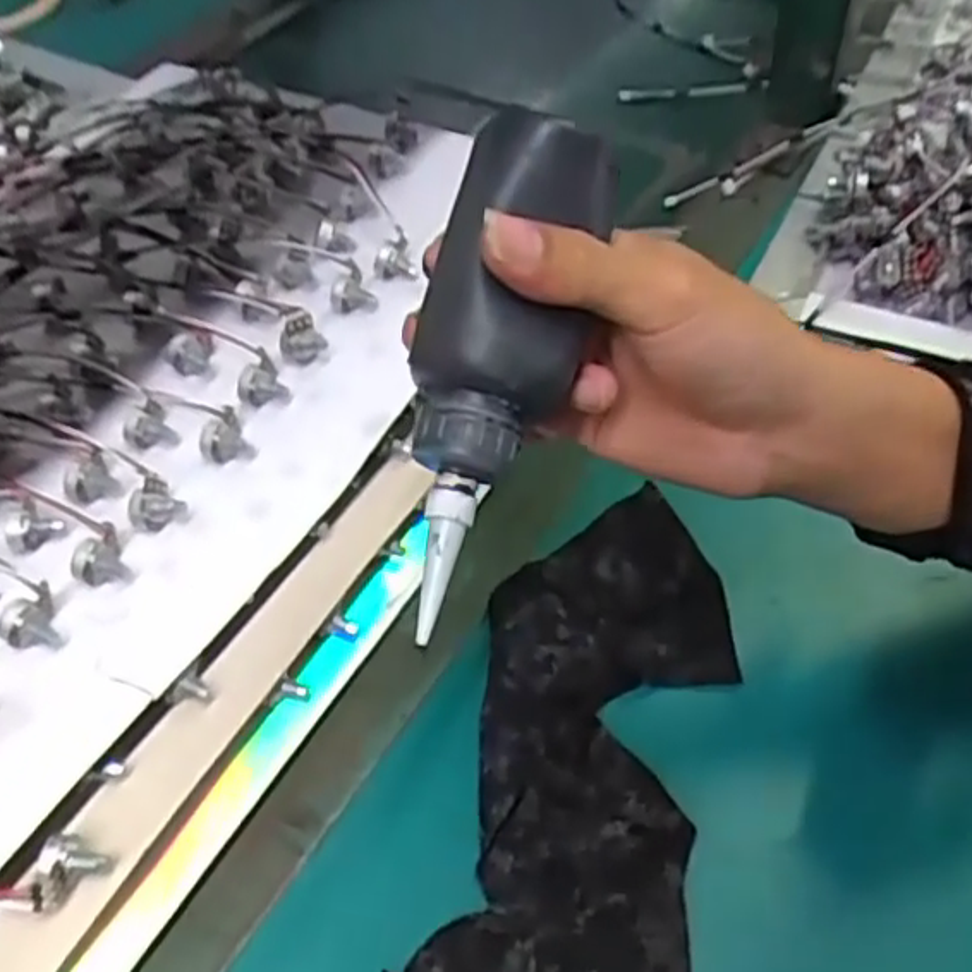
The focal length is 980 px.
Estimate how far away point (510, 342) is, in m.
0.251
